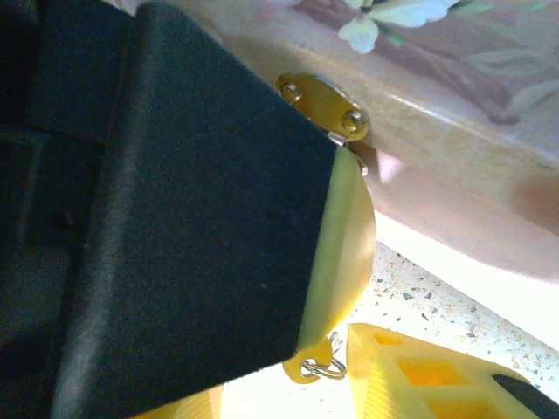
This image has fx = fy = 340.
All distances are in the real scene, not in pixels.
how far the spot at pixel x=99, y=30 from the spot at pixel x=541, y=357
19.3 centimeters or so.
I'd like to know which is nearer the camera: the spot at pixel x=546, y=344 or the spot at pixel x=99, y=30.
The spot at pixel x=99, y=30 is the nearer one.
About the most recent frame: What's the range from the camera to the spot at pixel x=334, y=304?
It's about 6.6 centimeters away.
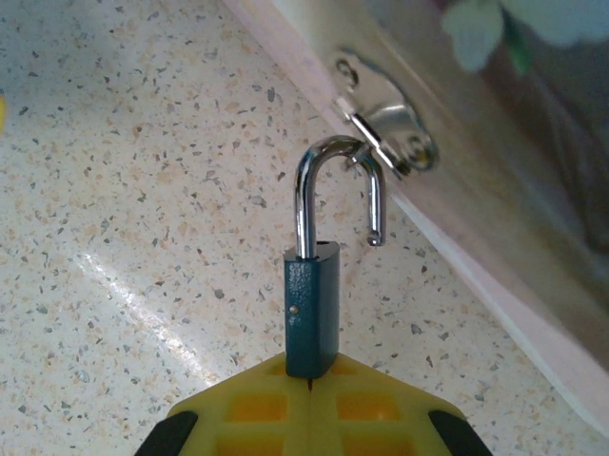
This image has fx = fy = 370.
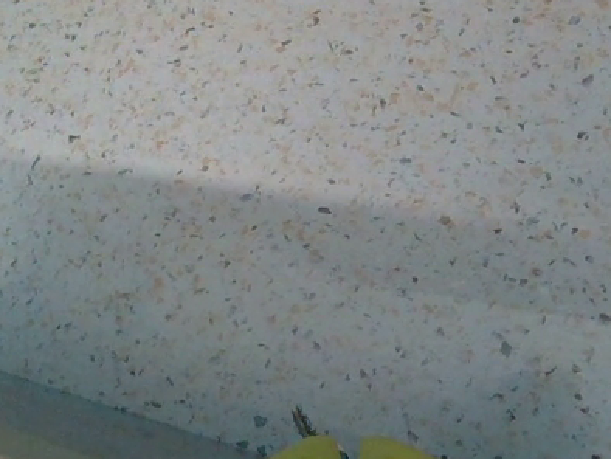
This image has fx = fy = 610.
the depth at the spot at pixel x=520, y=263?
I'd estimate 17.5 centimeters.
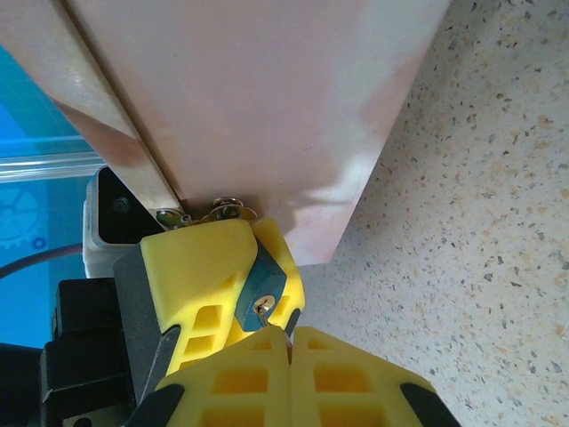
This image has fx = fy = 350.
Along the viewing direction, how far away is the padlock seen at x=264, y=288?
The padlock seen at x=264, y=288 sits about 10.8 centimeters away.
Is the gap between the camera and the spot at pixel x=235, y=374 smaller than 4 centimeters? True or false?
False
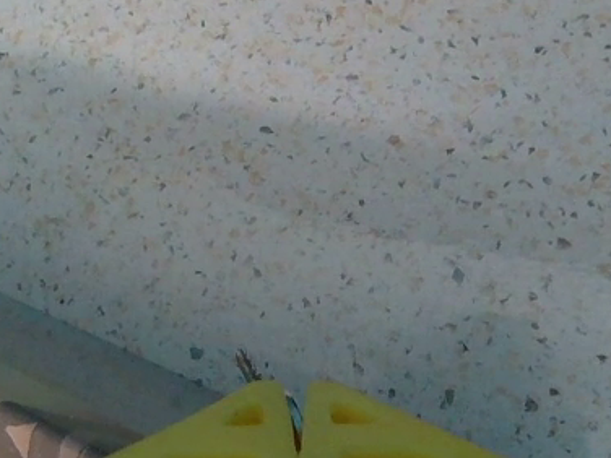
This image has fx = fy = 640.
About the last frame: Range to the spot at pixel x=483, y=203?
Somewhere near 17.5 centimeters.
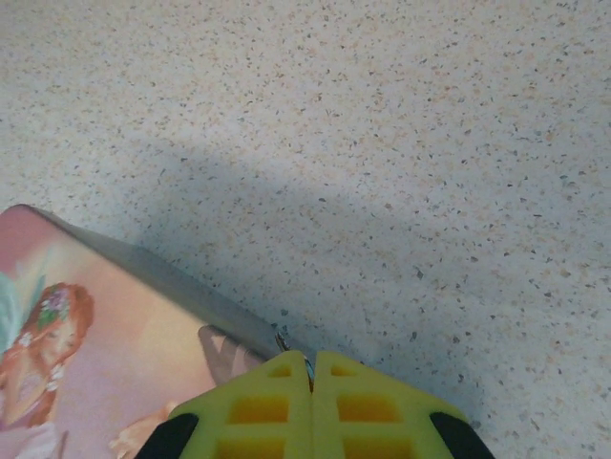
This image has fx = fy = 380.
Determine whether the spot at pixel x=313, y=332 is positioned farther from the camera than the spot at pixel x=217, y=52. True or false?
False
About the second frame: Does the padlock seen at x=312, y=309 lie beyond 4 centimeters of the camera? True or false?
True
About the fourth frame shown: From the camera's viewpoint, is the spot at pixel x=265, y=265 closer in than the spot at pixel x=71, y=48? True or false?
False
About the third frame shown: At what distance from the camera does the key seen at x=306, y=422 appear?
About 18.3 centimeters.
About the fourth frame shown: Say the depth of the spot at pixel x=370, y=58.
Maybe 7.6 centimeters.
